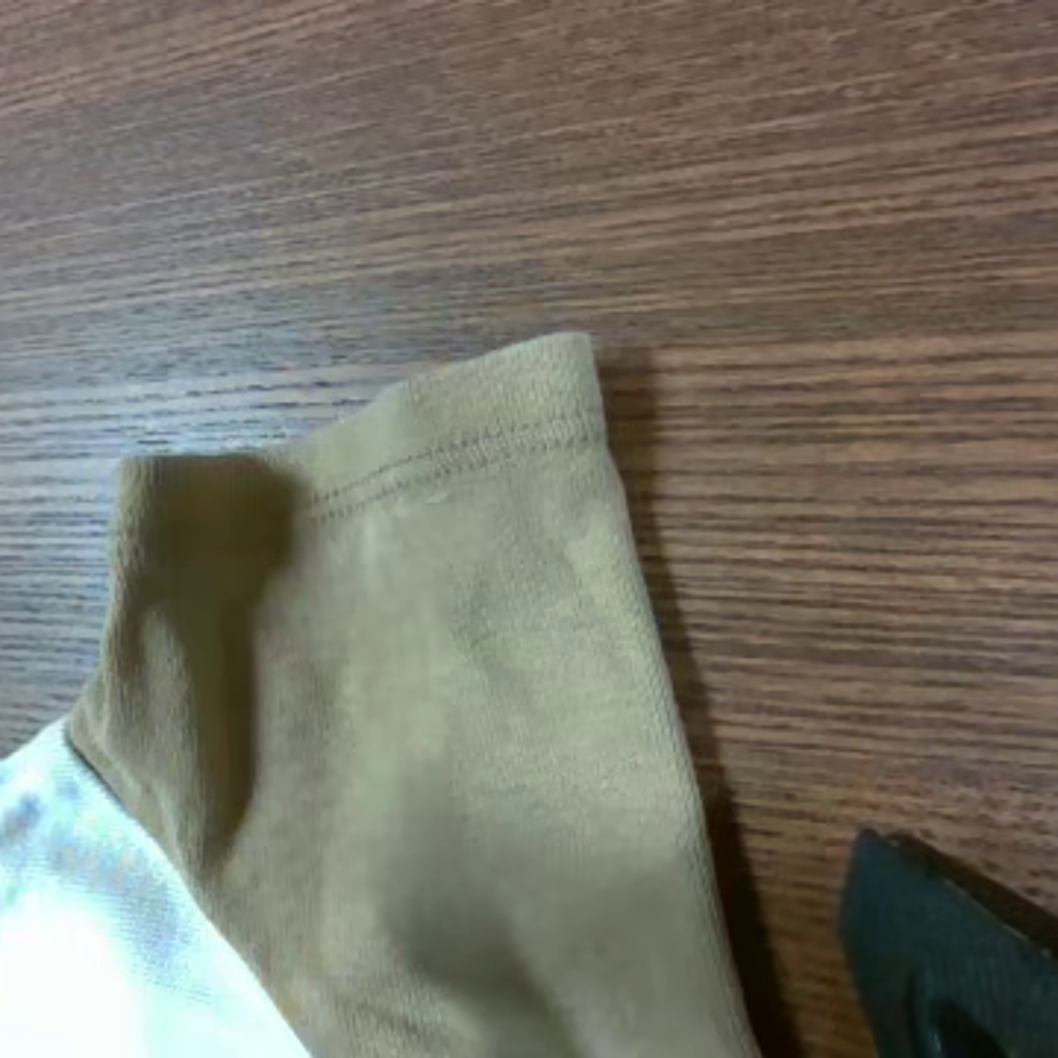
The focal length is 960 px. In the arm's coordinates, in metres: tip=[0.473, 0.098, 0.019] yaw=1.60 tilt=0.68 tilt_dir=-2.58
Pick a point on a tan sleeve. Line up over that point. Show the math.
Tan sleeve: at (374, 721)
Where the gripper would land: (527, 831)
Error right in the image ≈ -0.023 m
Error up in the image ≈ 0.014 m
Image right, in the arm's axes = (cos(yaw), sin(yaw)) = (cos(1.60), sin(1.60)) = (-0.029, 1.000)
Image up, in the arm's axes = (-sin(yaw), cos(yaw)) = (-1.000, -0.029)
Move = error right × image right + error up × image up = -0.023 × (-0.029, 1.000) + 0.014 × (-1.000, -0.029) = (-0.013, -0.023) m
Goal = tip + move = (0.473, 0.098) + (-0.013, -0.023) = (0.460, 0.075) m
Length of the move = √((-0.013)² + (-0.023)²) = 0.026 m
Lined up already (within 0.02 m)? 0.026 ≥ 0.02, so no
